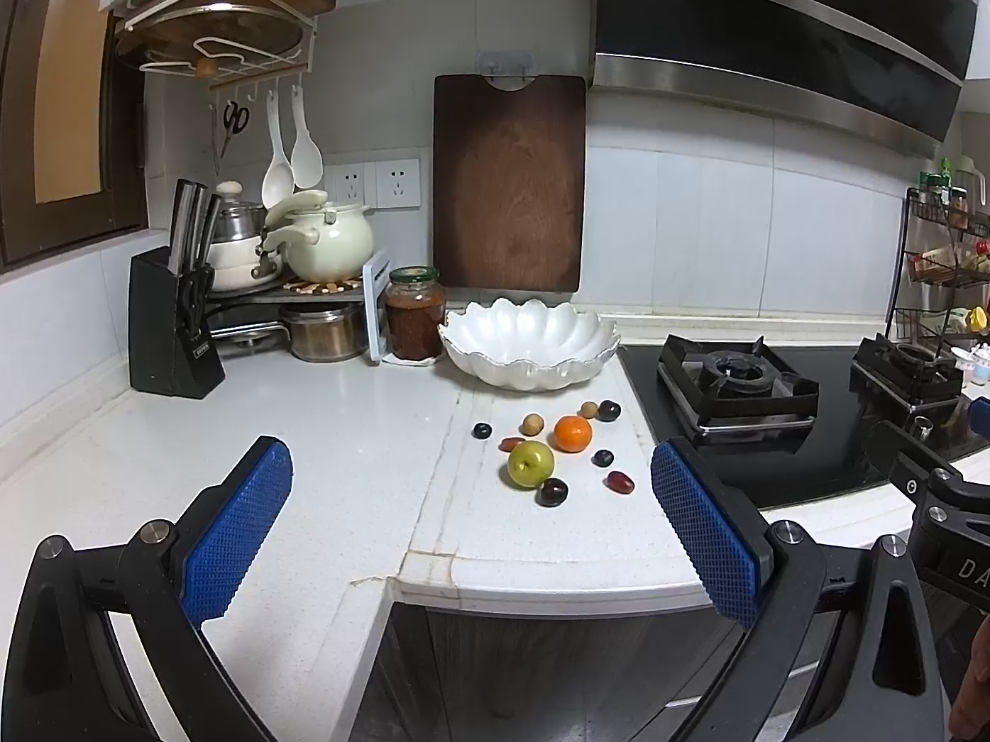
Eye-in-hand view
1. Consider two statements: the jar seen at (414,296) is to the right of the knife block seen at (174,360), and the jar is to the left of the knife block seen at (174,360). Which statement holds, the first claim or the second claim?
the first claim
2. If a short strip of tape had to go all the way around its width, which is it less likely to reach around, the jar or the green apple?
the jar
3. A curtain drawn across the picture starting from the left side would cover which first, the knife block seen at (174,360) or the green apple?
the knife block
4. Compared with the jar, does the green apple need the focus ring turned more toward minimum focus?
yes
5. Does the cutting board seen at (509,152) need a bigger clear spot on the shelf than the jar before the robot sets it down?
yes
